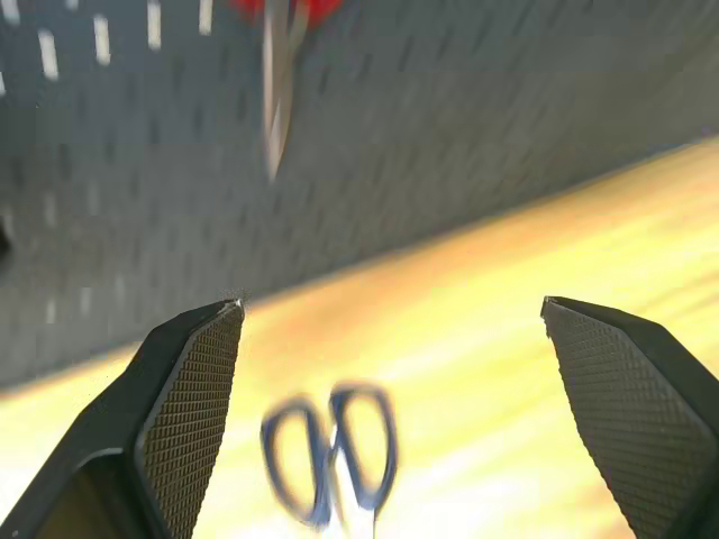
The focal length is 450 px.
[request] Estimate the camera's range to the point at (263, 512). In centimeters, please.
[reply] 24.8 centimeters
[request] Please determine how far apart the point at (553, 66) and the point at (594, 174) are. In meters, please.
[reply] 0.127 meters
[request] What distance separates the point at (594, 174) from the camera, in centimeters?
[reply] 36.0 centimeters
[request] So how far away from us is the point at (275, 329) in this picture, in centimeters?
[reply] 31.3 centimeters
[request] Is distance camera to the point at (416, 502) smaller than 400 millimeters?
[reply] Yes
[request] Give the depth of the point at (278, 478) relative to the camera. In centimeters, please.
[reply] 25.8 centimeters
